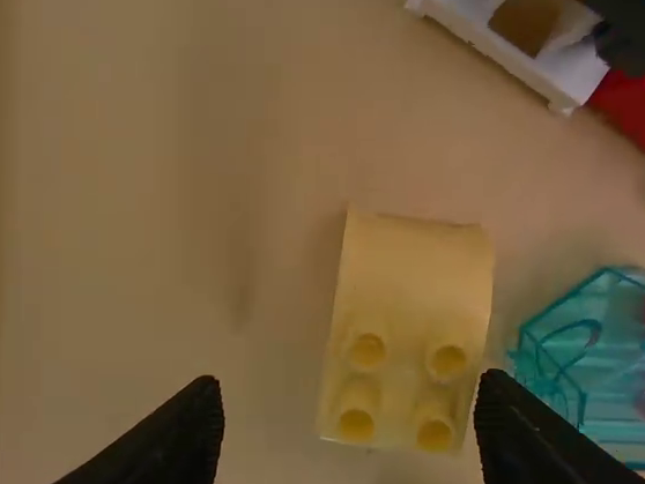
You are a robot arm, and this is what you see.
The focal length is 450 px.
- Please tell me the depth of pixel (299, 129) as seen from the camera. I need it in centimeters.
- 10.7 centimeters.
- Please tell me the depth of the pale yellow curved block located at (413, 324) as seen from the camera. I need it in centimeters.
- 9.5 centimeters.
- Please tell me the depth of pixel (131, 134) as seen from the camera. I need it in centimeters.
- 11.1 centimeters.
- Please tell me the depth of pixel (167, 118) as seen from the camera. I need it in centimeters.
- 10.9 centimeters.
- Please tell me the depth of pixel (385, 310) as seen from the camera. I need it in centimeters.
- 9.5 centimeters.
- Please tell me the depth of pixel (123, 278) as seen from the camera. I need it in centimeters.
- 11.8 centimeters.
